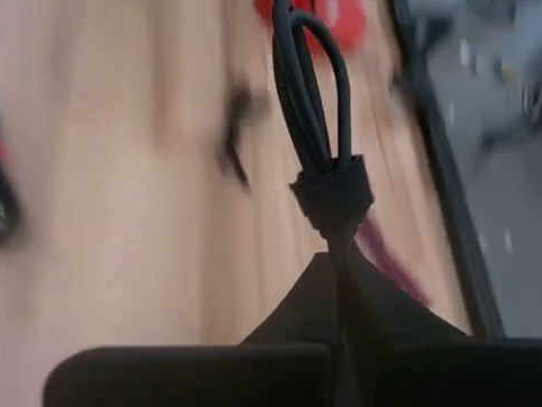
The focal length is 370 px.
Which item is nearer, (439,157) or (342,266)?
(342,266)

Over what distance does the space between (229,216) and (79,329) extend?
139mm

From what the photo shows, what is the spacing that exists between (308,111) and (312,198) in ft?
0.08

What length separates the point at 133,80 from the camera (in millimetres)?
350

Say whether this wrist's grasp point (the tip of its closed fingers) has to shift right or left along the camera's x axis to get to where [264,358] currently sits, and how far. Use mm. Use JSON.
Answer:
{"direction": "left", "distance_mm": 20}

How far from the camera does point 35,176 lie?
0.29 metres

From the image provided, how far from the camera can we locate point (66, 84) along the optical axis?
32.7cm

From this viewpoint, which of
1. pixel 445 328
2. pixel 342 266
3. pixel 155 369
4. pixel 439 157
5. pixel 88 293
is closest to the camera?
pixel 155 369

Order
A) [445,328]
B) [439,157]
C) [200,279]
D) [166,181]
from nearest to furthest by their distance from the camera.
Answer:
[445,328] < [200,279] < [166,181] < [439,157]

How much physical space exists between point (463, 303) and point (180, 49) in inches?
15.75

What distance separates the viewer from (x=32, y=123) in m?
0.30

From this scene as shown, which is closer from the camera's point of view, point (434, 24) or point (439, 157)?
point (439, 157)

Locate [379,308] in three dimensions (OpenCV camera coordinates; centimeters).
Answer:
(2.1, 2.0, 6.9)

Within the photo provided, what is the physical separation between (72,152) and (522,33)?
3.23 m

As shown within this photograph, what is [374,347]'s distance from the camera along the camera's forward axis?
0.07 meters

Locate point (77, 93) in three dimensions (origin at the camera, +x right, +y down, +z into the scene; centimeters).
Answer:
(-16.5, -9.4, 32.7)

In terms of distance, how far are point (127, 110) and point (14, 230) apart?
0.436 feet

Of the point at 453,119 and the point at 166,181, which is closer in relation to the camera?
the point at 166,181

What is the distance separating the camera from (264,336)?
0.06 m

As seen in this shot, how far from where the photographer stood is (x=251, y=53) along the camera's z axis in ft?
1.35

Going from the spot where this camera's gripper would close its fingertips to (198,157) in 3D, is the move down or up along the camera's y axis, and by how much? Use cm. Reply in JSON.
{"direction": "up", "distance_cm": 6.1}

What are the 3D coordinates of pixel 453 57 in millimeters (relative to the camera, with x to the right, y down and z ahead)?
(1092, -874, 2100)

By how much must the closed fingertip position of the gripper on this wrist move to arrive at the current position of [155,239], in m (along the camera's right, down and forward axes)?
(-0.111, 0.009, 0.193)

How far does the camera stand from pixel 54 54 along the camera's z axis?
1.097ft

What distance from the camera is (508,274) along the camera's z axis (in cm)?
157.6

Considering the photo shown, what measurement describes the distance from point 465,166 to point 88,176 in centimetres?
184.6

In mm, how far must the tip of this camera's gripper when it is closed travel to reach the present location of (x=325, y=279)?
25
